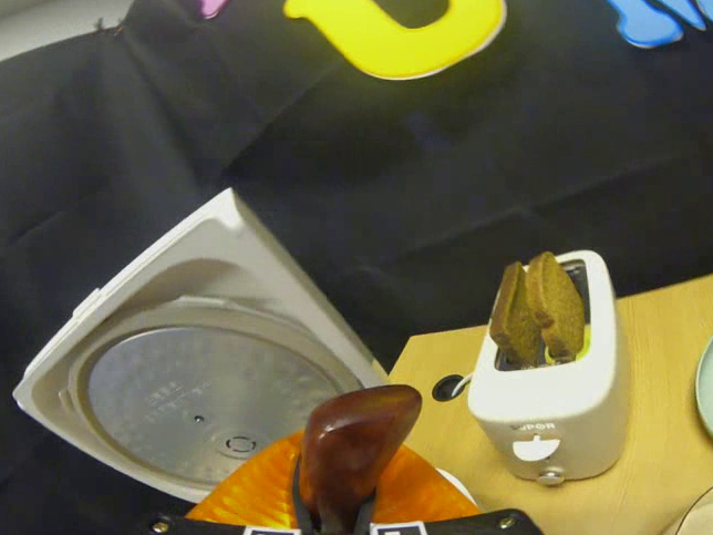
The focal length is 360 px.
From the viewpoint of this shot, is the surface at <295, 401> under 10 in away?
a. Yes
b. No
a.
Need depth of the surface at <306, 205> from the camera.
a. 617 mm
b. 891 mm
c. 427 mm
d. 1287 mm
a.
